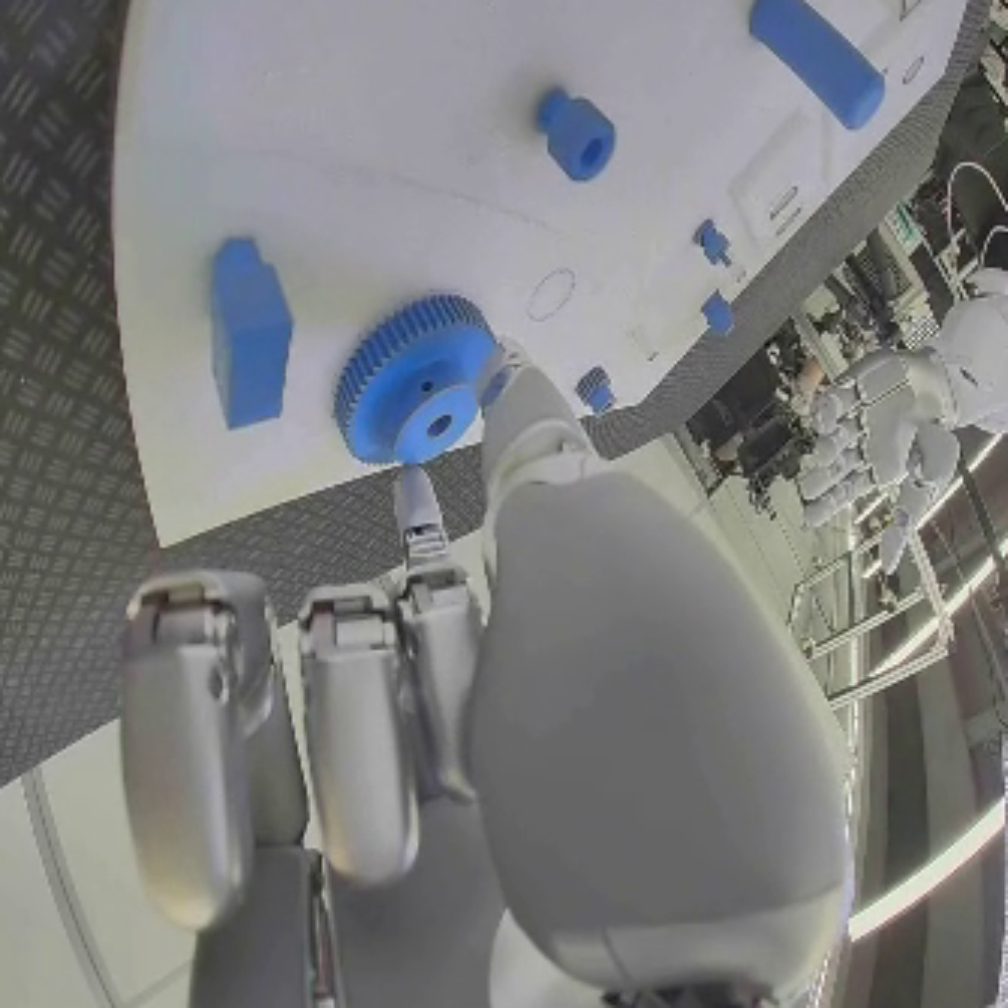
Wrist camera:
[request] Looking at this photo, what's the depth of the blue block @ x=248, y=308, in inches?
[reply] 2.1in
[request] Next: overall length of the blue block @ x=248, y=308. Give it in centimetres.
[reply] 2.9cm
